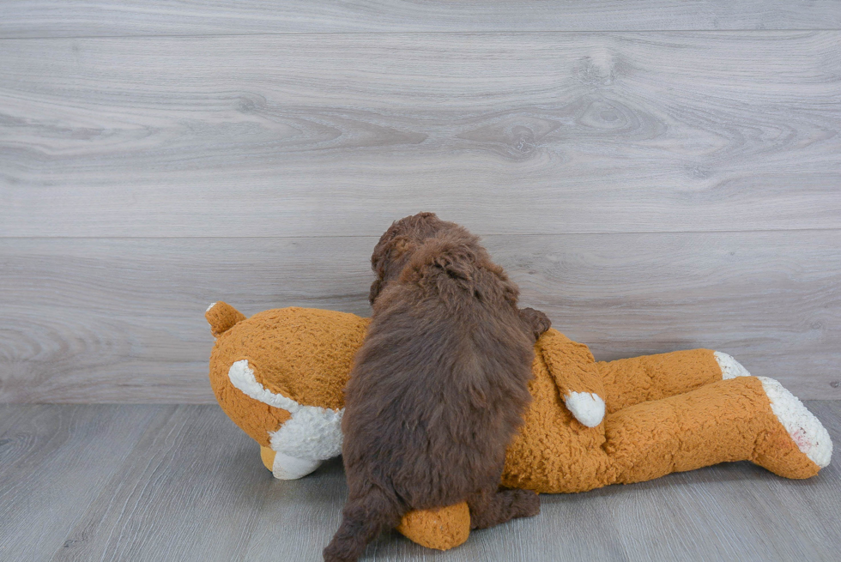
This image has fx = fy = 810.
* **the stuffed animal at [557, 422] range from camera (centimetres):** 106.5
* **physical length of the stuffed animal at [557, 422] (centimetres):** 82.0
